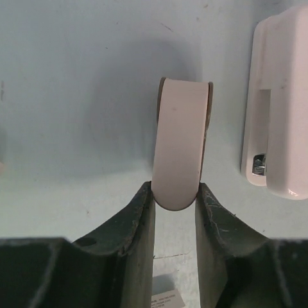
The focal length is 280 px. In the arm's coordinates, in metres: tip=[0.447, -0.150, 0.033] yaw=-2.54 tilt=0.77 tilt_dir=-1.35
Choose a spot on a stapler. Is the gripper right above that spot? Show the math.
Stapler: at (299, 102)
Going straight down, the gripper lands at: (175, 187)
Gap right in the image ≈ 0.061 m
Gap up in the image ≈ 0.045 m
Image right, in the arm's axes = (cos(yaw), sin(yaw)) = (cos(-2.54), sin(-2.54)) = (-0.824, -0.566)
Image up, in the arm's axes = (-sin(yaw), cos(yaw)) = (0.566, -0.824)
Move = gap right × image right + gap up × image up = 0.061 × (-0.824, -0.566) + 0.045 × (0.566, -0.824) = (-0.025, -0.072) m
Target = tip + move = (0.447, -0.150) + (-0.025, -0.072) = (0.422, -0.222) m
Distance to move = √((-0.025)² + (-0.072)²) = 0.076 m
Lined up (within 0.02 m)? 0.076 ≥ 0.02, so no
